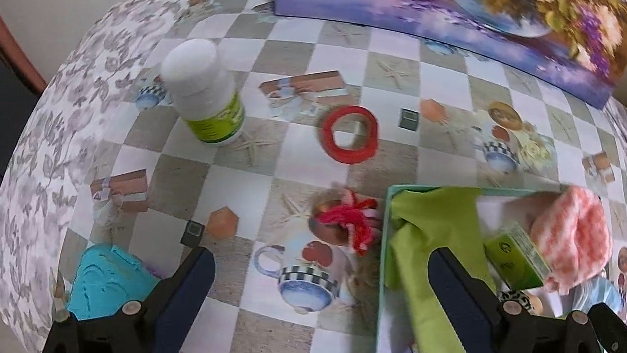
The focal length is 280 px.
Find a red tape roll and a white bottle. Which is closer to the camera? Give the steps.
Red tape roll: at (344, 155), depth ≈ 24.6 cm
White bottle: at (202, 88), depth ≈ 19.0 cm
Compare the depths: 19.0 < 24.6
Closer to the camera: white bottle
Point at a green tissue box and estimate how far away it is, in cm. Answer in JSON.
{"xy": [517, 259], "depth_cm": 17.4}
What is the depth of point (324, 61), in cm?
30.9
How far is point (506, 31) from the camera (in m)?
0.276
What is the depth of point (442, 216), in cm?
21.3
